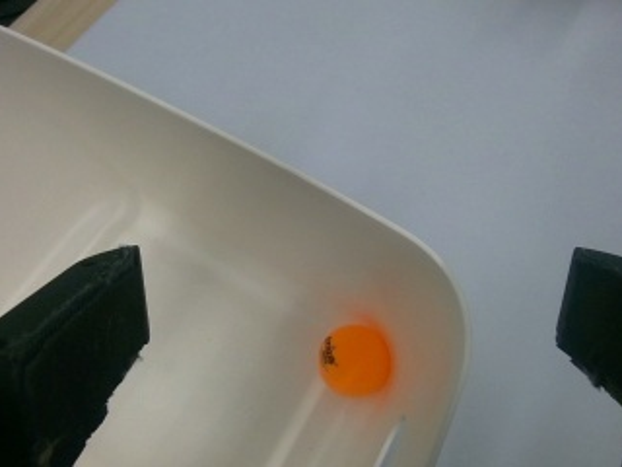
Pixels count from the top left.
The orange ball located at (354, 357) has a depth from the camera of ten inches.
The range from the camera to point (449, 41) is fourteen inches.
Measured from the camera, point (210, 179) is eight inches away.
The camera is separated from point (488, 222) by twelve inches.
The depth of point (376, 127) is thirteen inches.
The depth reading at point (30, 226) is eleven inches.
